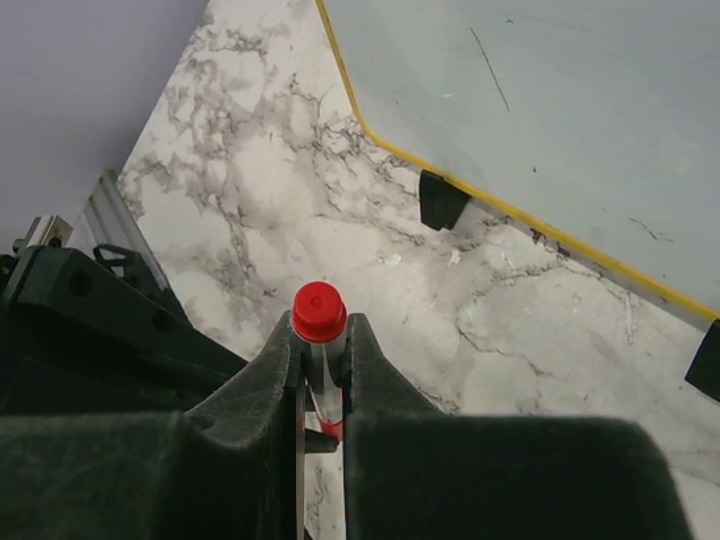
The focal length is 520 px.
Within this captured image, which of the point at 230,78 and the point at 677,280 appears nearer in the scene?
the point at 677,280

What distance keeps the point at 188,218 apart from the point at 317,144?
172 millimetres

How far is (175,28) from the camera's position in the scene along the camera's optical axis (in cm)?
61.4

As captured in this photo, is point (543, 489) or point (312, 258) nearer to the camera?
point (543, 489)

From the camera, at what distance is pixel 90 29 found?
0.569 meters

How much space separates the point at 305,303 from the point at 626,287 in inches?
6.48

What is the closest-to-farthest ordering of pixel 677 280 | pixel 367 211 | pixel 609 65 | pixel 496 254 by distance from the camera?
pixel 609 65 < pixel 677 280 < pixel 496 254 < pixel 367 211

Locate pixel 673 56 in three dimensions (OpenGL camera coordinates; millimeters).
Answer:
(79, 54, -129)

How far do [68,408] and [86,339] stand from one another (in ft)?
0.078

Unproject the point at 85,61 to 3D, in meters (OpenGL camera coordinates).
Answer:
(-0.317, 0.241, -0.582)

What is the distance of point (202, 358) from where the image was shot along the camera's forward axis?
7.50 inches

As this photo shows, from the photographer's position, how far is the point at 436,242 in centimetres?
28.5

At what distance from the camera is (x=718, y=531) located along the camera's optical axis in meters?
0.177

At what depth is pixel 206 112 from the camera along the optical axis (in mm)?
512

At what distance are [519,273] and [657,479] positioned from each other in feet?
0.724

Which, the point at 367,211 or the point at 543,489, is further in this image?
the point at 367,211

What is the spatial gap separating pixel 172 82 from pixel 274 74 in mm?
213

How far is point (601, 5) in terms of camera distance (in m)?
0.136

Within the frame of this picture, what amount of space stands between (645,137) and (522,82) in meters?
0.046

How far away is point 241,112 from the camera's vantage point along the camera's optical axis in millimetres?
466

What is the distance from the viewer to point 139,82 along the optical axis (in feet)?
2.048

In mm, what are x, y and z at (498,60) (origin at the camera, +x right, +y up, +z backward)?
(49, 74, -180)

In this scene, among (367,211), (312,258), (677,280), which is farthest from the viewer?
(312,258)
